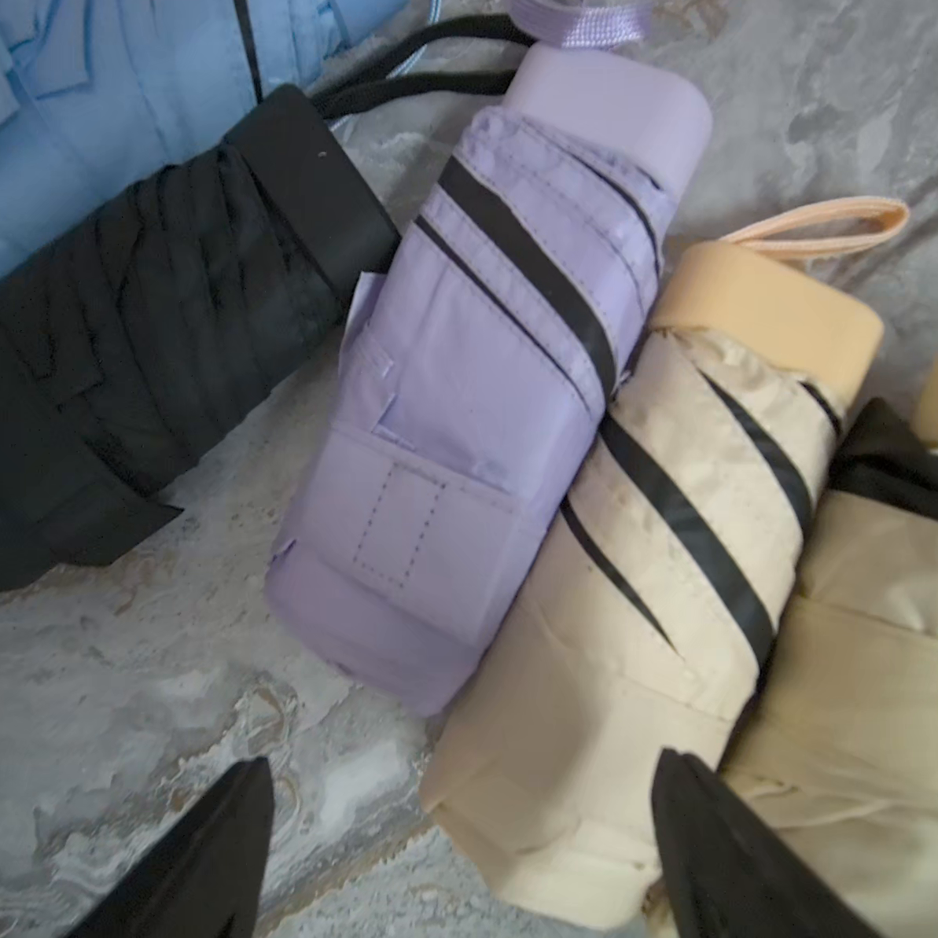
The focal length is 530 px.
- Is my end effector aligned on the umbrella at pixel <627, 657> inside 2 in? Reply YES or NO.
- YES
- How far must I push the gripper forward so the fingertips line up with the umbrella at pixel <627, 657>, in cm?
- 2.4 cm
